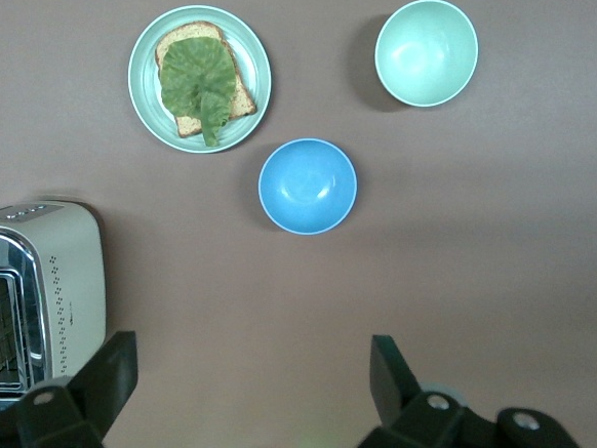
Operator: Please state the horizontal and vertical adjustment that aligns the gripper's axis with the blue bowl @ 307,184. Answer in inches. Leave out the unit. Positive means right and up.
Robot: 2.0, 2.3
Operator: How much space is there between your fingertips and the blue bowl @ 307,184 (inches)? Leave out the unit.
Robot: 17.4
